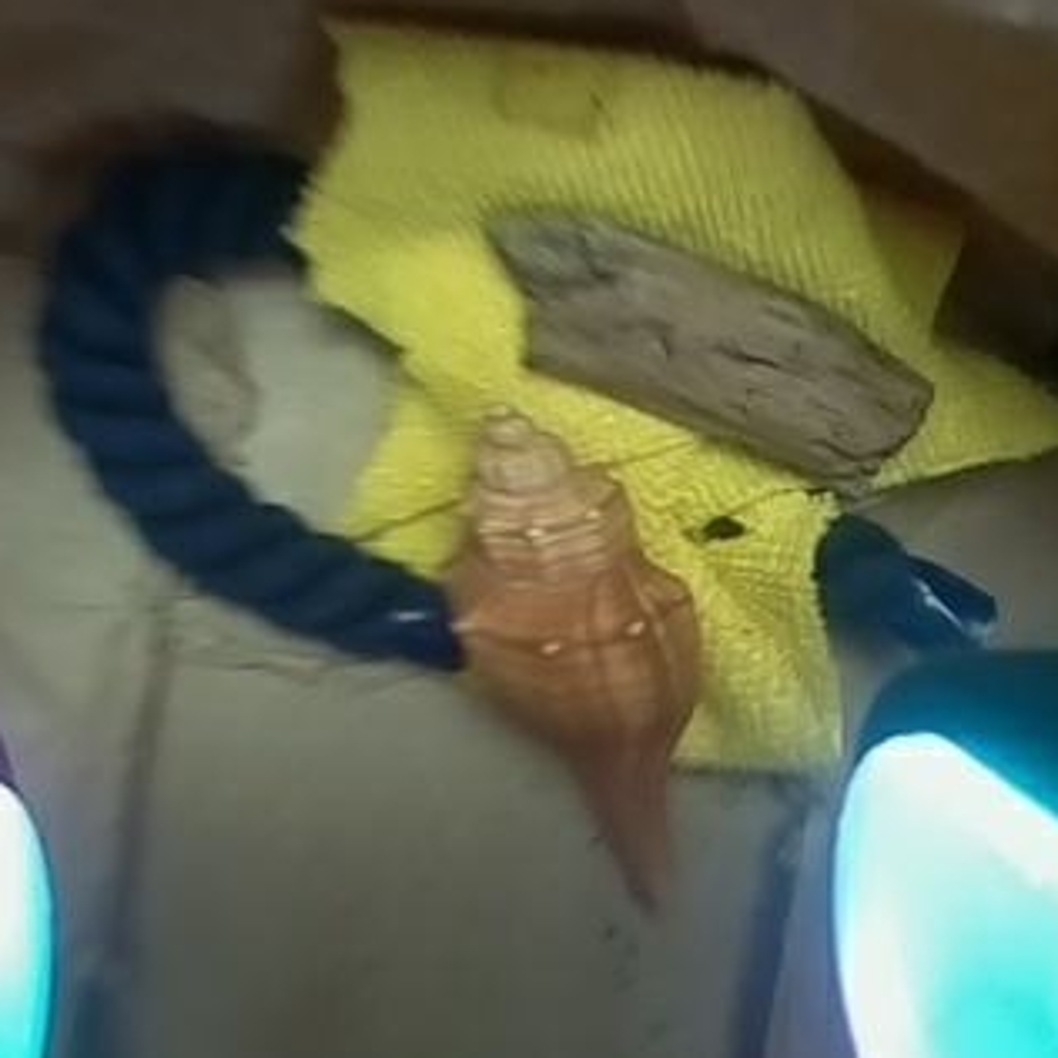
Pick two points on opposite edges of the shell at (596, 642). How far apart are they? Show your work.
True size ≈ 3.1 cm
Opposite edges: (496, 708), (685, 586)
Size in the image = √((685 − 496)² + (708 − 586)²) = 225 px
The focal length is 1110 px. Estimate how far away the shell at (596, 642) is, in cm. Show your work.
Distance from the camera = focal length × true size ÷ size in the image = 1110 × 3.1 ÷ 225 = 15.3 cm
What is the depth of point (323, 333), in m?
0.182
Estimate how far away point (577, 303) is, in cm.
15.2
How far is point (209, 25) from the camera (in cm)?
15.7
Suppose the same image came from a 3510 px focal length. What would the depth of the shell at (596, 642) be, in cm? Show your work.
Distance from the camera = focal length × true size ÷ size in the image = 3510 × 3.1 ÷ 225 = 48.4 cm
